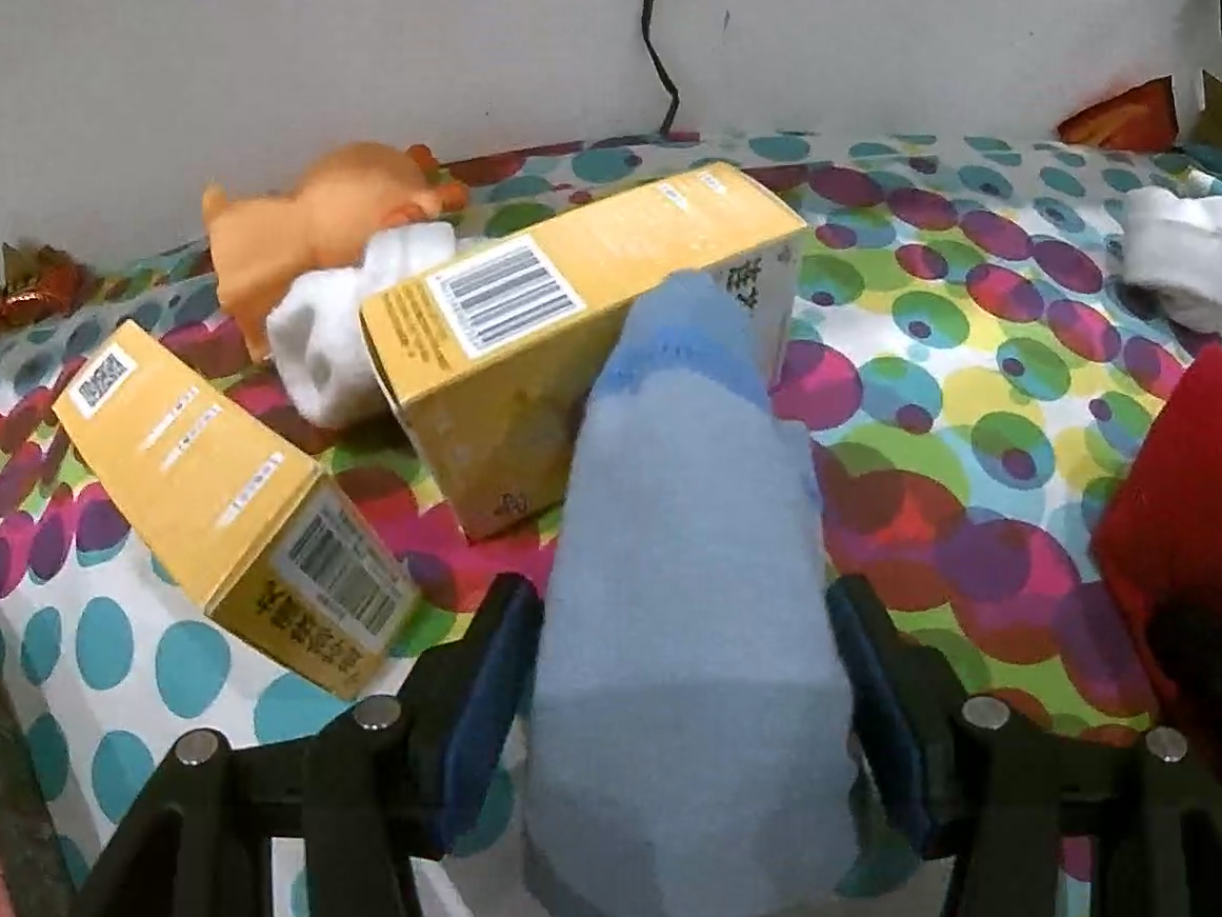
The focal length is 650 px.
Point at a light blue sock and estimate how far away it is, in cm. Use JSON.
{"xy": [680, 529], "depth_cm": 8.3}
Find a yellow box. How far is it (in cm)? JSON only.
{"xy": [563, 296], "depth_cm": 11.1}
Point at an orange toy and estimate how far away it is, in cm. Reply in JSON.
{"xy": [322, 221], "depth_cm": 15.5}
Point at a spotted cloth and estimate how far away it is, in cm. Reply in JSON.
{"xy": [954, 338], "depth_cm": 17.7}
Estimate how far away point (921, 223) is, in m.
0.215
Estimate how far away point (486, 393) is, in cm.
10.6
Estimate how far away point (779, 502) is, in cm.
8.9
